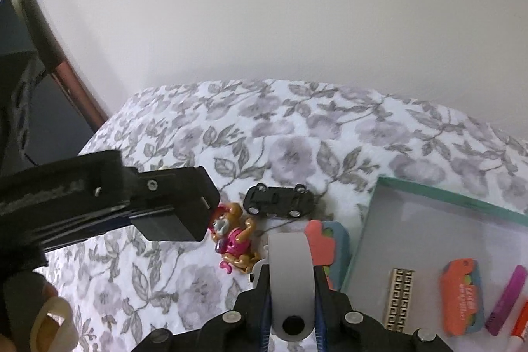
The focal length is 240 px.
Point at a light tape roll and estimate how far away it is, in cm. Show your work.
Location: (289, 273)
Endpoints: (270, 288), (315, 286)
Size in the image = sqrt((315 - 270)**2 + (288 - 286)**2) = 45 px
Physical size ~ 1.9 cm
Depth = focal length * physical size / size in the image = 240 * 1.9 / 45 = 10.1 cm
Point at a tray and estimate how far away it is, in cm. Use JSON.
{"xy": [367, 230], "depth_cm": 22.8}
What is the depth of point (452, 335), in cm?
15.6
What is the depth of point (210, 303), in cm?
22.4
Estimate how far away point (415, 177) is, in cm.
24.7
